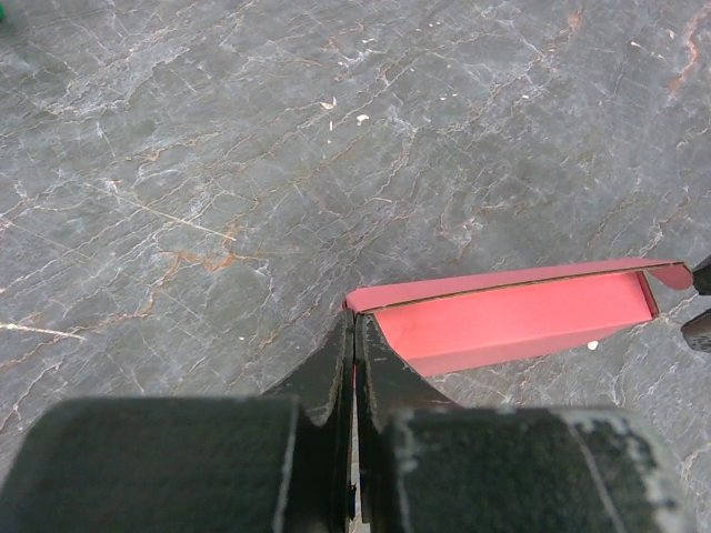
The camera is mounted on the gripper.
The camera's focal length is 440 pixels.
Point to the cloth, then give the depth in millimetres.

I can't find the cloth in this picture.

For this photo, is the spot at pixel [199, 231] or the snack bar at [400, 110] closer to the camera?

The camera can't see the snack bar from here.

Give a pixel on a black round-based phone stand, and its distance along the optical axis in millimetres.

I'd need a view that shows the black round-based phone stand, and this one doesn't.

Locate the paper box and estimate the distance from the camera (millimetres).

[517, 324], 165 millimetres

